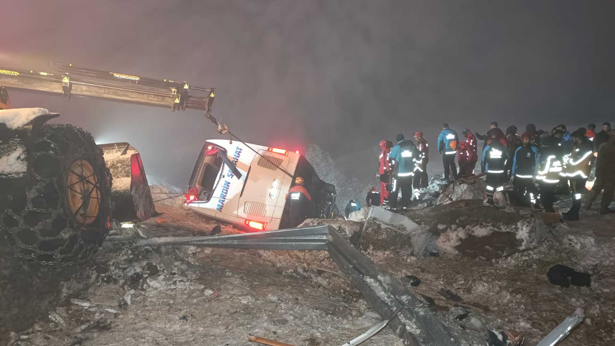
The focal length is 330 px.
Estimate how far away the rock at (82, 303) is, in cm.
284.6
